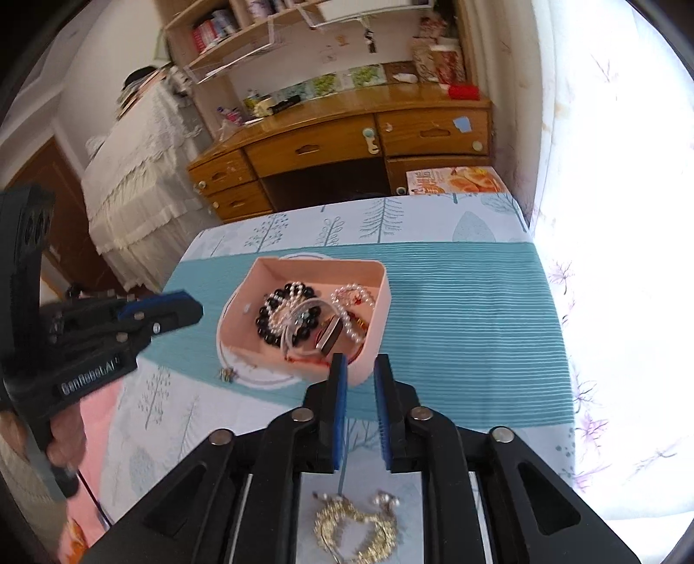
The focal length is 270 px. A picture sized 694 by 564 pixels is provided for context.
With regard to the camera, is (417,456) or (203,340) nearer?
(417,456)

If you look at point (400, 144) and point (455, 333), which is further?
point (400, 144)

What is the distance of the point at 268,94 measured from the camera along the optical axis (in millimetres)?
1032

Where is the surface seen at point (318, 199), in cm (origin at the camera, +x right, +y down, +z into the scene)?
(-19.2, -48.4, 121.7)

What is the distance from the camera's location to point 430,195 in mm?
405

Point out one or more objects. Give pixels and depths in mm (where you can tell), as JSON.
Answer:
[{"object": "small trinket", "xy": [228, 374], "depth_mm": 293}, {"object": "black bead bracelet", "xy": [266, 330]}, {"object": "gold necklace", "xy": [356, 532]}, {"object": "pink box", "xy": [382, 278]}]

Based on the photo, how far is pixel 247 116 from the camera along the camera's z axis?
41.65 inches

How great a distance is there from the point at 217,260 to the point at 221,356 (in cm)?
22.3

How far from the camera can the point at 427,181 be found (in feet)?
1.993

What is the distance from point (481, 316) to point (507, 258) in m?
0.097

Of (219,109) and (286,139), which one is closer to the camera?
(286,139)

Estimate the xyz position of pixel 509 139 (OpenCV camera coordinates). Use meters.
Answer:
(0.472, -0.501, 0.623)

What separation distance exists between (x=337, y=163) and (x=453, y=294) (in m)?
0.782

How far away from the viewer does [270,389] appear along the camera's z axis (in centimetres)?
27.2

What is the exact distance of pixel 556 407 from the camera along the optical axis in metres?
0.183

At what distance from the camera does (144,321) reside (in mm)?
116

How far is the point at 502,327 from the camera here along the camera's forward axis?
248 millimetres

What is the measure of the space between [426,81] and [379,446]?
1.230 meters
